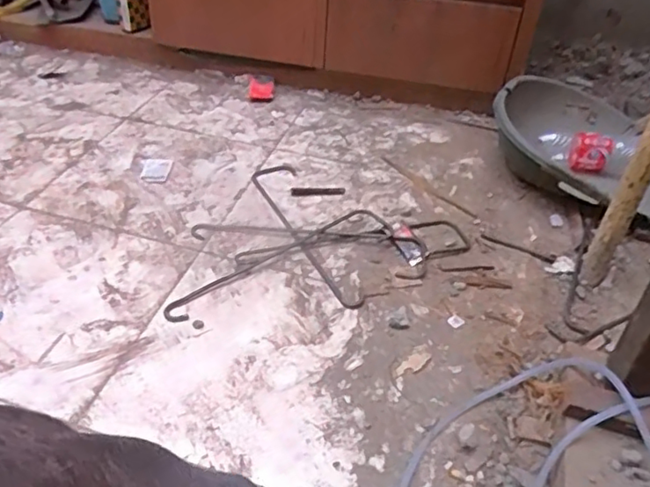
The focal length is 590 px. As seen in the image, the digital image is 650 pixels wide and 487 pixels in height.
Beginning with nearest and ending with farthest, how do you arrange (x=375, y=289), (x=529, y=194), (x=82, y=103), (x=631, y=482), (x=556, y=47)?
1. (x=631, y=482)
2. (x=375, y=289)
3. (x=529, y=194)
4. (x=82, y=103)
5. (x=556, y=47)

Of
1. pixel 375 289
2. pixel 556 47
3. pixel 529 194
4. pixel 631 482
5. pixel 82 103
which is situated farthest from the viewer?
pixel 556 47

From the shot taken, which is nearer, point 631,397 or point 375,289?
point 631,397

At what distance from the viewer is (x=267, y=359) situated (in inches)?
36.03

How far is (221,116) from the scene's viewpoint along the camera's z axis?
1.503 meters

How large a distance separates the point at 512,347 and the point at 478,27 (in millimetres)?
793

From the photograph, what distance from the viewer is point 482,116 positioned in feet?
5.027

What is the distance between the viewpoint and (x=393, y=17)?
1.399m

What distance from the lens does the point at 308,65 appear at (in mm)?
1560

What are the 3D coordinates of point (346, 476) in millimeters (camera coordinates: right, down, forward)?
(29, 307, 778)

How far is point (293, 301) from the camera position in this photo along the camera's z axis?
3.331 ft

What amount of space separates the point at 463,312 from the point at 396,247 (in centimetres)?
18.6

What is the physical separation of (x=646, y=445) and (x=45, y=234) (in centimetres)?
104.8

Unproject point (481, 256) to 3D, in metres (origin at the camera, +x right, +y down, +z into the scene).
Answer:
(0.297, 0.024, 1.129)

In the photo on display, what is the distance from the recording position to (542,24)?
186.9cm

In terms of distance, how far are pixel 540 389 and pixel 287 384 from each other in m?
0.374

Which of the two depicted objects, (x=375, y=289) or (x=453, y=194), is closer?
(x=375, y=289)

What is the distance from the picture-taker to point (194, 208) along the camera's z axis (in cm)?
119.9

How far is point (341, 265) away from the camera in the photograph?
1088 mm

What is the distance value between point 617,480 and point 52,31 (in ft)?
5.993

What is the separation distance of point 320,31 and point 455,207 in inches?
23.85

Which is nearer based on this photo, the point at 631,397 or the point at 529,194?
the point at 631,397

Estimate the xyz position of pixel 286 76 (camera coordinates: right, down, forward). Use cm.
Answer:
(-10.6, -45.5, 160.4)
